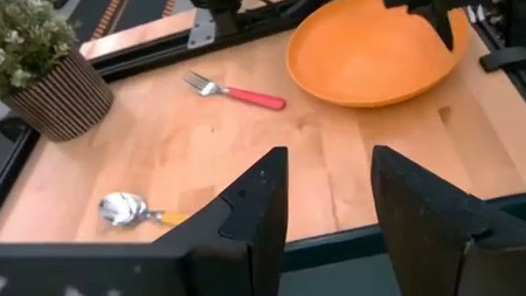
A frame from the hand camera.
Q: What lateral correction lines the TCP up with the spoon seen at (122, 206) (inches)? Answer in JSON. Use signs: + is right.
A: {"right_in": -8.8}
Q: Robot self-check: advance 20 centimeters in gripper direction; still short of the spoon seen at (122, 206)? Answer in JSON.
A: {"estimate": true}
